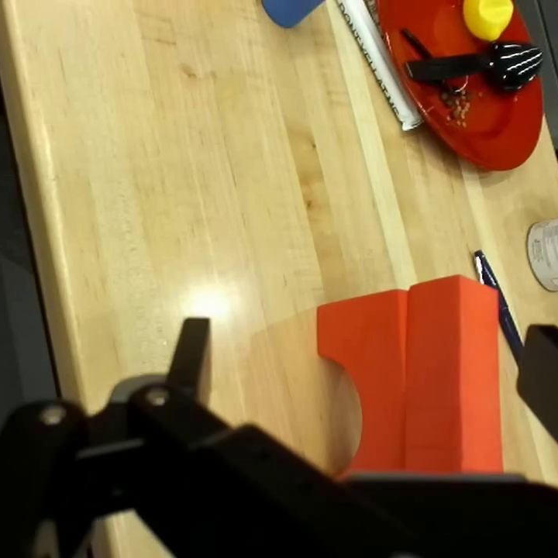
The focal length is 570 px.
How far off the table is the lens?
0.309 metres
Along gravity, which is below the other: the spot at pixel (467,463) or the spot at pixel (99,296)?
the spot at pixel (99,296)
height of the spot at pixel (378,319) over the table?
0.061 metres
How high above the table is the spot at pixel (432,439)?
0.098 metres
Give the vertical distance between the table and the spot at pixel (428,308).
0.097 metres
